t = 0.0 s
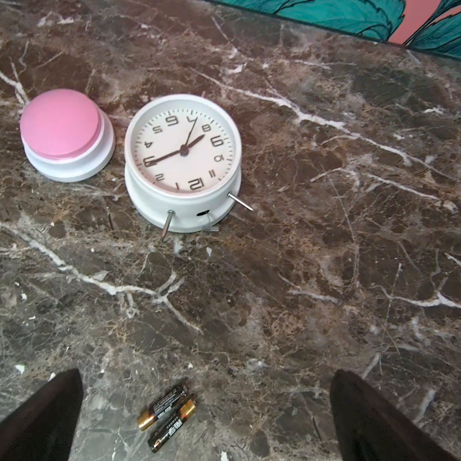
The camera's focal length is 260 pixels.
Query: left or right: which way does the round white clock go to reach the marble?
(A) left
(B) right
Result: A
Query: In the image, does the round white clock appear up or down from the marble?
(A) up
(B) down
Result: A
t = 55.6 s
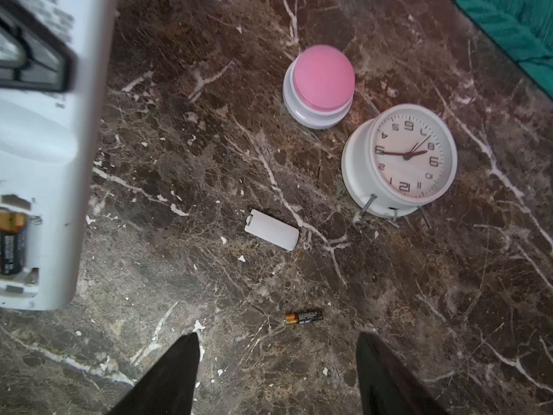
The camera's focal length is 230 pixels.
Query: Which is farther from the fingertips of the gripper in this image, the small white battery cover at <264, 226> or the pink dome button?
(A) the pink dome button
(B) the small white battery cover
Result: A
